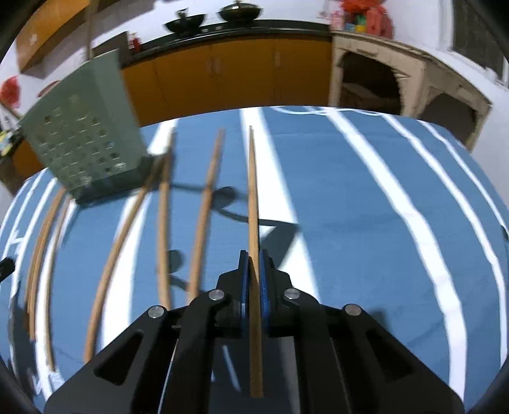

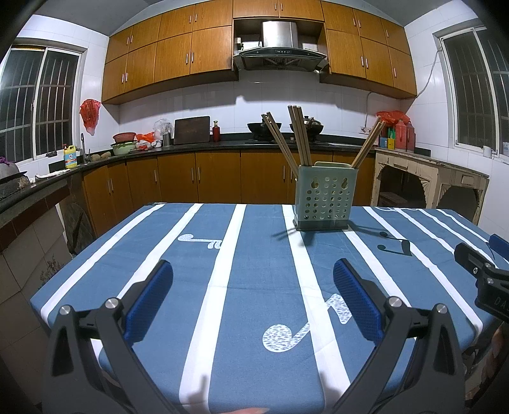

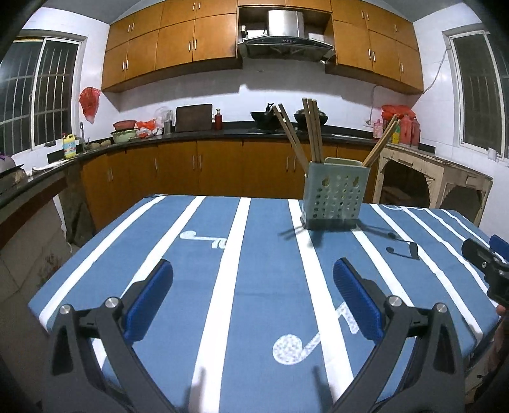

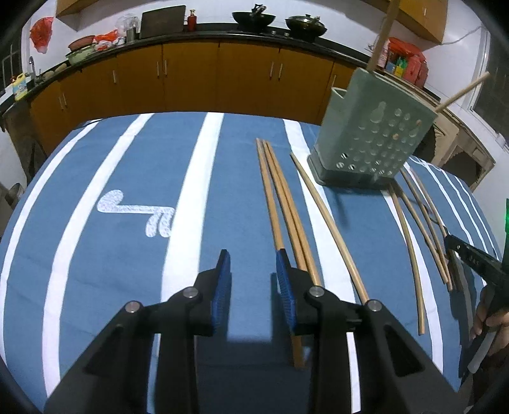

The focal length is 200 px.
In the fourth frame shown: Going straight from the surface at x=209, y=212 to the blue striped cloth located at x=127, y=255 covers eighty-six millimetres.
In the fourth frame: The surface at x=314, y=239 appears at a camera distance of one hundred seventy-four millimetres.
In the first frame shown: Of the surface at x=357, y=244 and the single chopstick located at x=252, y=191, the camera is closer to the surface at x=357, y=244.
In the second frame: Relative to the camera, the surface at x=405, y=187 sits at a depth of one thousand four hundred thirty-two millimetres.
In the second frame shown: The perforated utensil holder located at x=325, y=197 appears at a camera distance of three hundred ninety-three millimetres.
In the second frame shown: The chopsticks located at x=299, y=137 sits three hundred twenty-three millimetres from the camera.
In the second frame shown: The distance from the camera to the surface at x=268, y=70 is one thousand seven hundred thirteen millimetres.
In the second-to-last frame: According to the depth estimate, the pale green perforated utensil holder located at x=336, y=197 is three hundred sixty-eight millimetres from the camera.
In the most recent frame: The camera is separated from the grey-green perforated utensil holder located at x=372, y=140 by one hundred seventy-two millimetres.
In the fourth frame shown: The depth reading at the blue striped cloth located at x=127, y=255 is one hundred thirty-seven millimetres.
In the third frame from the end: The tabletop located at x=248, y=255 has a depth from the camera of three hundred thirty-two millimetres.
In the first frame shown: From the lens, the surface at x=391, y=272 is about one hundred fourteen millimetres away.
